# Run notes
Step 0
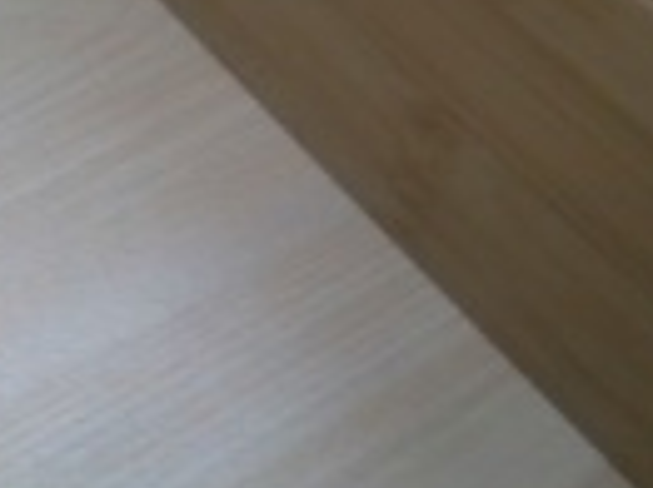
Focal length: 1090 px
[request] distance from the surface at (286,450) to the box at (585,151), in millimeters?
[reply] 63
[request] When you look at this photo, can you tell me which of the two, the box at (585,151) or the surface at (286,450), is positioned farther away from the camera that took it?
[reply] surface at (286,450)
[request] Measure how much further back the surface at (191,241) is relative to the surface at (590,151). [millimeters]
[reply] 49
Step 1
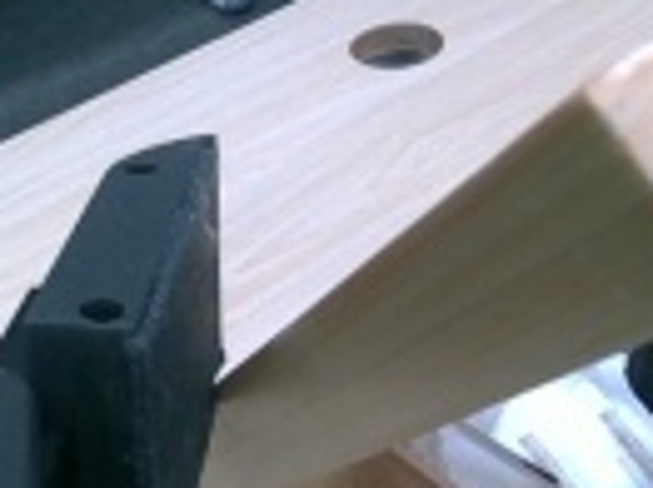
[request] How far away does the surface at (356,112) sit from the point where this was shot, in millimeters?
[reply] 525
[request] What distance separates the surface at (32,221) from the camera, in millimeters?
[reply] 484
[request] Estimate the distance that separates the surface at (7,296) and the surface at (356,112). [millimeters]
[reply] 186
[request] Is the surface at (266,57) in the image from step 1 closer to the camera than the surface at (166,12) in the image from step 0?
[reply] No
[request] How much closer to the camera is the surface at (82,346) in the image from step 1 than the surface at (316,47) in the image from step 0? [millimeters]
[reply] 99
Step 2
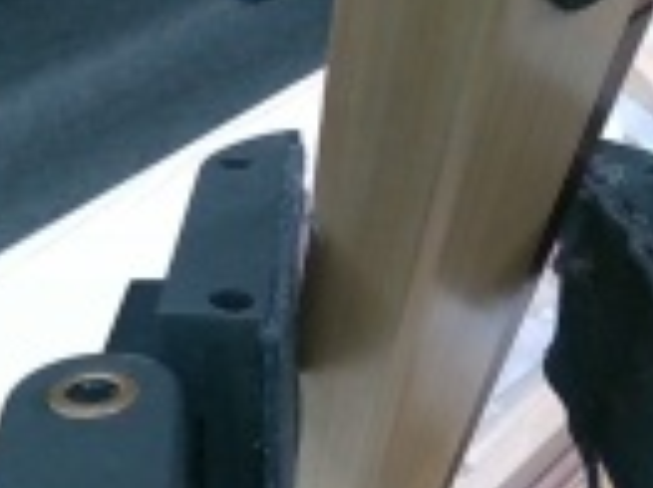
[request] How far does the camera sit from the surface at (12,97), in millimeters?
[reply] 1859
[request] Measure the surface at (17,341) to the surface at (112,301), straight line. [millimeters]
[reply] 42
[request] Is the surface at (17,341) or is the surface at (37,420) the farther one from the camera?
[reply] surface at (17,341)
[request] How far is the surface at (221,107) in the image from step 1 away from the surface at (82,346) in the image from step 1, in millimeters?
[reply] 476
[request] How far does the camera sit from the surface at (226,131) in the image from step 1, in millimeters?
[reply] 525
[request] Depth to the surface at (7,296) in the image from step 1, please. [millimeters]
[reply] 446
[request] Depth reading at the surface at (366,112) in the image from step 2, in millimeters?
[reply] 78
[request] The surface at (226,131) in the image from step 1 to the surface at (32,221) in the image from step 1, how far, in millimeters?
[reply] 102
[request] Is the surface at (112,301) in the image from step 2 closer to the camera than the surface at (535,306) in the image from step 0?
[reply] No
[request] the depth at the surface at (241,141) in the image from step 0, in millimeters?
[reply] 195
